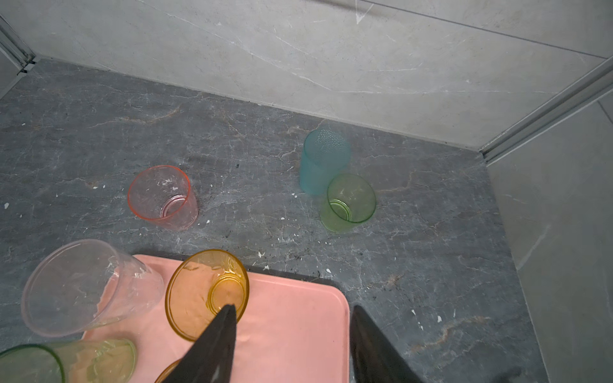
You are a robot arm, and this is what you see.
my fingertips and the salmon-pink plastic tray at pixel (292, 327), less than 44 cm apart?
Options: No | Yes
Yes
